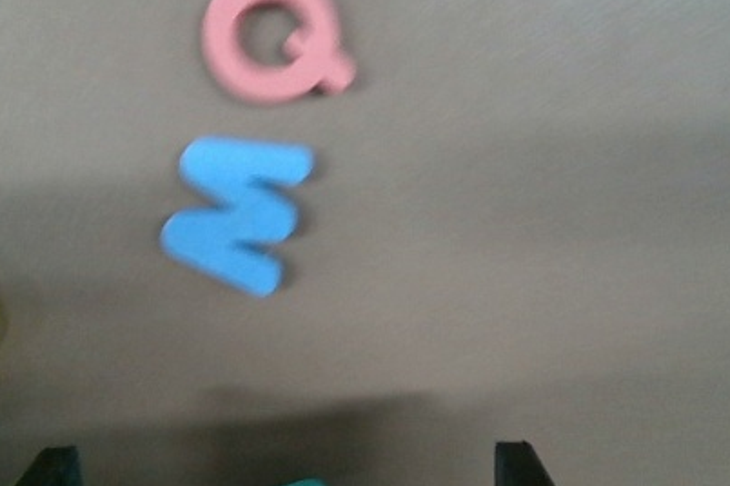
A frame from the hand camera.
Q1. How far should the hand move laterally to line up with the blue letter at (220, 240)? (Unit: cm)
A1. Taken left-right from the claw, the blue letter at (220, 240) is located 1.8 cm left.

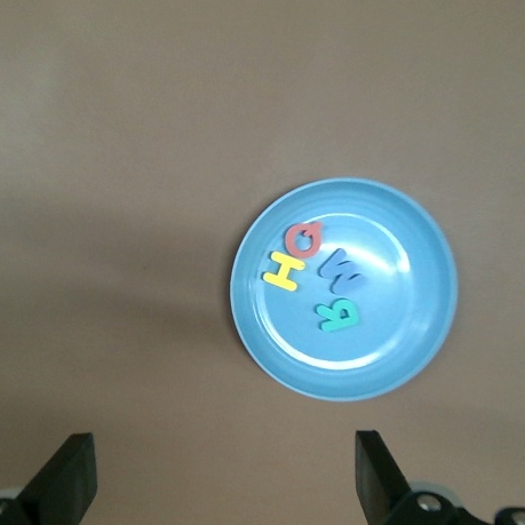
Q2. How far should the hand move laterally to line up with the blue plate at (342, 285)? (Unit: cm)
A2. Taken left-right from the claw, the blue plate at (342, 285) is located 9.3 cm right.

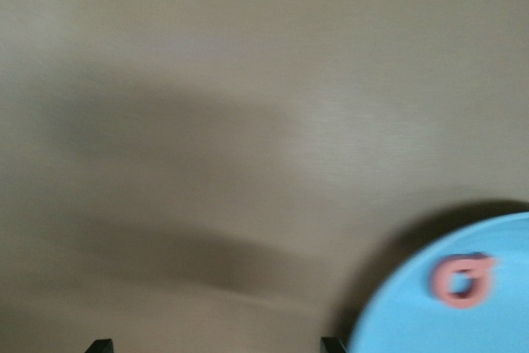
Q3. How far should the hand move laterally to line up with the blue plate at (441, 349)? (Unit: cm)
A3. Taken left-right from the claw, the blue plate at (441, 349) is located 14.0 cm right.

